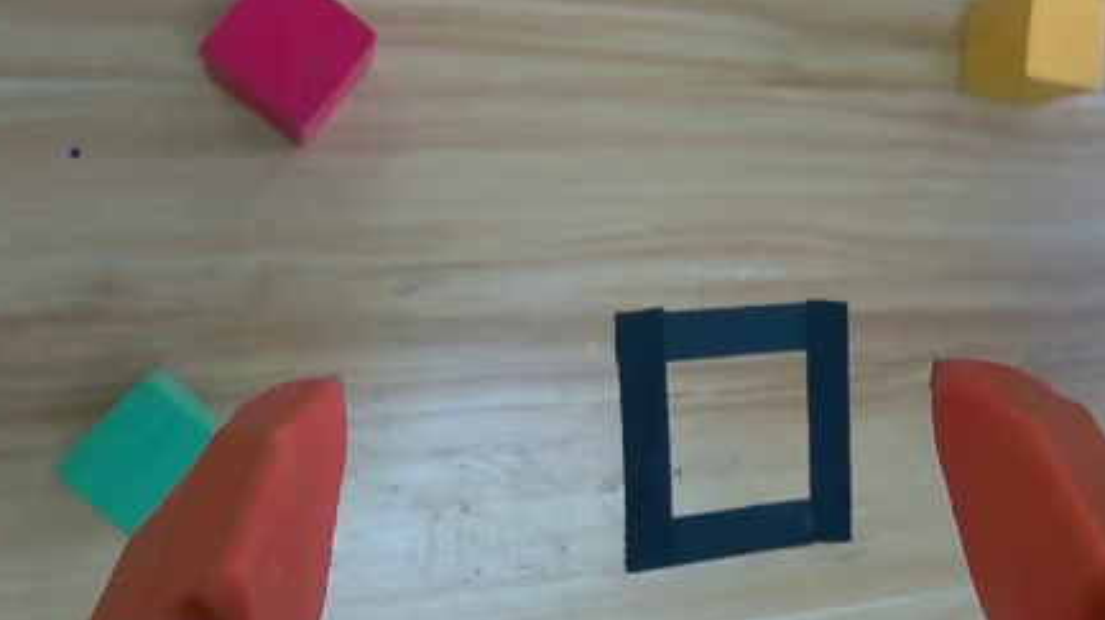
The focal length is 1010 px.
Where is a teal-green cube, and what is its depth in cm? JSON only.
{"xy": [136, 455], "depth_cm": 30.9}
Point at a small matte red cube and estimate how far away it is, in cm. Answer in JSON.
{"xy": [289, 49], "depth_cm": 31.5}
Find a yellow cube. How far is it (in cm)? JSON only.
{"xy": [1037, 34], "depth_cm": 39.5}
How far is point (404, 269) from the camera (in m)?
0.369
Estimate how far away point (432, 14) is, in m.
0.367
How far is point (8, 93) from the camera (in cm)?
33.0
